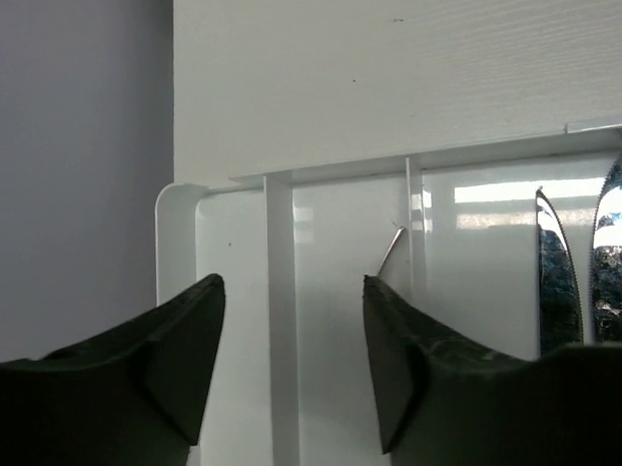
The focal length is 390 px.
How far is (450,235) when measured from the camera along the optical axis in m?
0.207

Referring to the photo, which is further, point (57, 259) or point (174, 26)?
point (174, 26)

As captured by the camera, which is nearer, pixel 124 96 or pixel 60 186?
pixel 60 186

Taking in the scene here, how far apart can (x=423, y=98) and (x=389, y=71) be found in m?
0.027

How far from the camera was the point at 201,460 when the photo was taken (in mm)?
272

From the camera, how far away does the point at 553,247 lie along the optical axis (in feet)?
0.610

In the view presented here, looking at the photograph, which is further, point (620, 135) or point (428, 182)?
point (428, 182)

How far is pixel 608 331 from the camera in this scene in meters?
0.174

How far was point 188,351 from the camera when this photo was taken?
0.104 metres

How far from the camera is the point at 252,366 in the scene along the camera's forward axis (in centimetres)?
25.6

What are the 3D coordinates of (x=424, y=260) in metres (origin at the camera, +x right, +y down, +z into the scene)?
(0.061, 0.015, 0.211)

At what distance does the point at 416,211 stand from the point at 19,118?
240mm

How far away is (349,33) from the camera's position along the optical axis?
9.37 inches

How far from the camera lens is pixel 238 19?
0.893 ft

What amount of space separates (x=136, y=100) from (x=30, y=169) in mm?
102

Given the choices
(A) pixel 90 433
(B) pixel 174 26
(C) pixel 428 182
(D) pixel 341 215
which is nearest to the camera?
(A) pixel 90 433

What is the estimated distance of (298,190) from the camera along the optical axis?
246 mm

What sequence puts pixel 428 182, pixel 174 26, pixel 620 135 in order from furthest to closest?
pixel 174 26
pixel 428 182
pixel 620 135

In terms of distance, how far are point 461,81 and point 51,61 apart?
0.253m

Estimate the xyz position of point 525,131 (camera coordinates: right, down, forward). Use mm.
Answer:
(107, -50, 196)

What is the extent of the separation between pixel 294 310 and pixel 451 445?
0.608ft

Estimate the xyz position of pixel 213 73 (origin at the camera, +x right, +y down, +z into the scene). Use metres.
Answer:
(-0.069, -0.114, 0.280)
